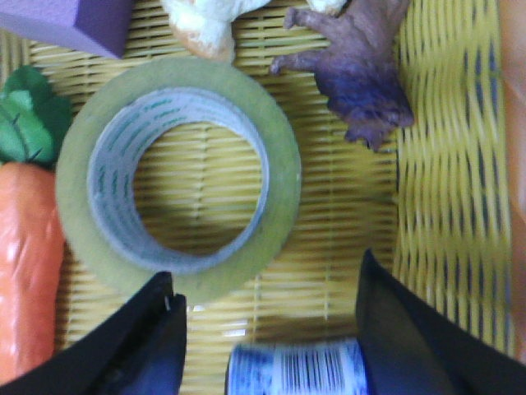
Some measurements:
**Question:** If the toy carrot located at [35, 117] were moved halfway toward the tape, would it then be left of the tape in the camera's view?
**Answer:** yes

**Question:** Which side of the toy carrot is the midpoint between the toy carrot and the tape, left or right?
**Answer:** right

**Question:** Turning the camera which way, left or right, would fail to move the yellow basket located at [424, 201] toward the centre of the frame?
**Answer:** left

